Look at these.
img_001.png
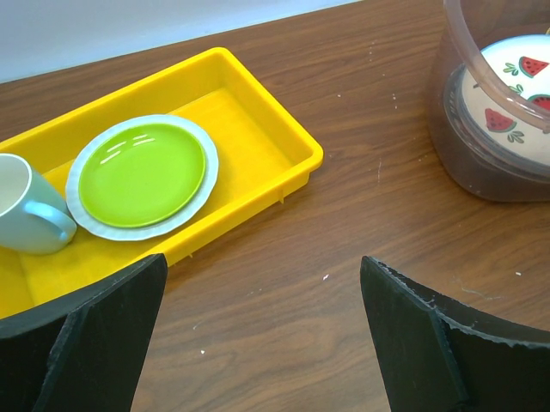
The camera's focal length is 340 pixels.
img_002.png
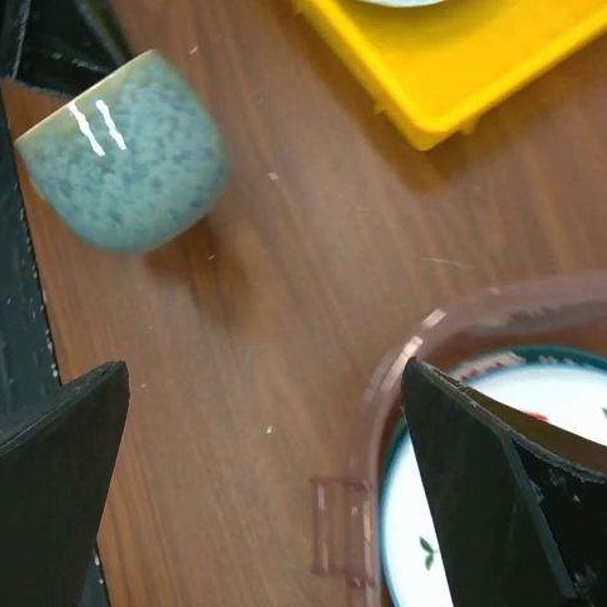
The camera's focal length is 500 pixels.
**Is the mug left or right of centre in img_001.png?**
Left

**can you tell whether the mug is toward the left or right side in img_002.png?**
Left

